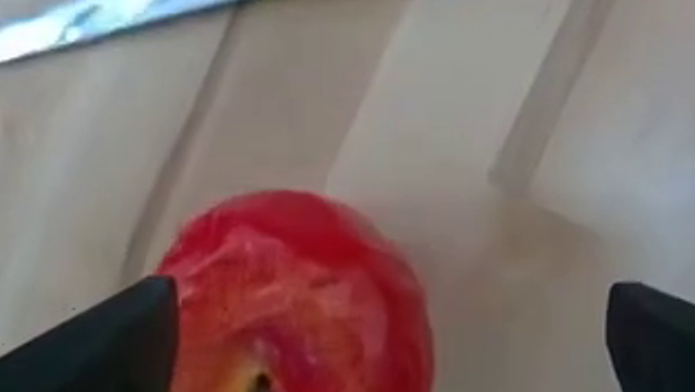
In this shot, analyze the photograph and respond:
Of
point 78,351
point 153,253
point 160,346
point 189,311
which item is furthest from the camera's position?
point 153,253

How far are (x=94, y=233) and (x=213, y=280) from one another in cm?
9.1

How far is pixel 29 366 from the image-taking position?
7.4 cm

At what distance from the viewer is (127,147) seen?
231 millimetres

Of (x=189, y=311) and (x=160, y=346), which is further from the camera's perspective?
(x=189, y=311)

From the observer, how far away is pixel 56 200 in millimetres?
235

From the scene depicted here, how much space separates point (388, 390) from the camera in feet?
0.525

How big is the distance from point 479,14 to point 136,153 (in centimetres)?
11.6

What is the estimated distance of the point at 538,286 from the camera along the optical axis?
21.3 cm

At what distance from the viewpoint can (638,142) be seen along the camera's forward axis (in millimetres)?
208

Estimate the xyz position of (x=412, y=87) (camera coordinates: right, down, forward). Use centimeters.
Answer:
(1.9, -3.3, 21.7)

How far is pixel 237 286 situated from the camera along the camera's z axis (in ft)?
0.522

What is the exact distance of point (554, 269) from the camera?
0.212 m

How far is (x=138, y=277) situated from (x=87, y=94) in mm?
63

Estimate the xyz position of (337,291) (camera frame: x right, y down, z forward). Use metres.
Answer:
(-0.002, 0.021, 0.160)

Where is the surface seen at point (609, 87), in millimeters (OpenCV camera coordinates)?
(76, -31, 209)

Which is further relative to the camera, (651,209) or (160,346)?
(651,209)

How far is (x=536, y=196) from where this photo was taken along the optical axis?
21.2 cm

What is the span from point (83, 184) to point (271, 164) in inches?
2.53

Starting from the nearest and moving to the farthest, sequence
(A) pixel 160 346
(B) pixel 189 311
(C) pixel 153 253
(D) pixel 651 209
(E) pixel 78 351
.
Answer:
(E) pixel 78 351 → (A) pixel 160 346 → (B) pixel 189 311 → (D) pixel 651 209 → (C) pixel 153 253

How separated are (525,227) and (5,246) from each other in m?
0.170

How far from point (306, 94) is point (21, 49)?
9.8 centimetres

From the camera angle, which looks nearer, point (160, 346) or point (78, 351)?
point (78, 351)
